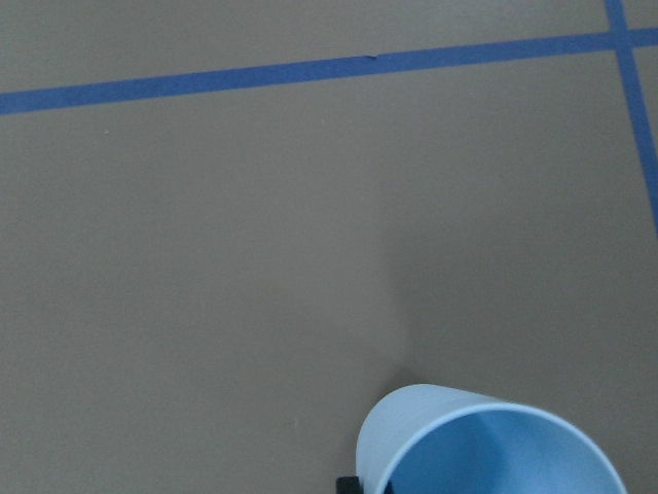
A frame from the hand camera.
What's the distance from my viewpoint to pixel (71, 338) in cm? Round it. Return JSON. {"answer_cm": 22}
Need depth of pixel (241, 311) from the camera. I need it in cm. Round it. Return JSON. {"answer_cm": 23}
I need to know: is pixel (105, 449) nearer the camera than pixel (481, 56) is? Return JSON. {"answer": true}
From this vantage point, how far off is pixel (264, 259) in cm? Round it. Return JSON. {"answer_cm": 23}
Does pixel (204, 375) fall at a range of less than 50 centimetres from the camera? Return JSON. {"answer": true}
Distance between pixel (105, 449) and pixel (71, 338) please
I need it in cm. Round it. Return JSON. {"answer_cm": 5}
